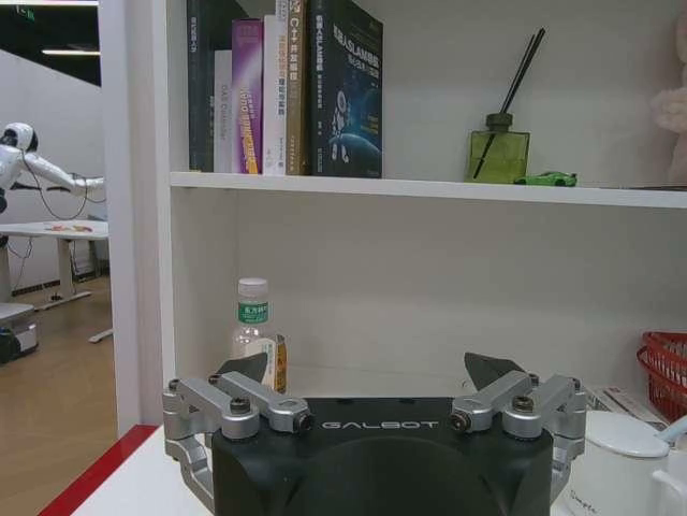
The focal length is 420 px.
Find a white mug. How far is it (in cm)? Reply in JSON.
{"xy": [620, 477], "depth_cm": 40.5}
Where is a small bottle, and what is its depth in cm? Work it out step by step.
Pixel: (501, 149)
Endpoints: (470, 146), (527, 150)
Span in the image = sqrt((527 - 470)^2 + (150 - 146)^2) = 57 px
True span ≈ 8.8 cm
Distance from the camera = focal length * true span / span in the image = 420 * 8.8 / 57 = 64.8 cm
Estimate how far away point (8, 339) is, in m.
2.48
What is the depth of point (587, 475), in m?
0.42
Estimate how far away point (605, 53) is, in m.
0.66
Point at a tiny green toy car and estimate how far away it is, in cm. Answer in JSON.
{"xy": [550, 177], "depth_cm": 56.4}
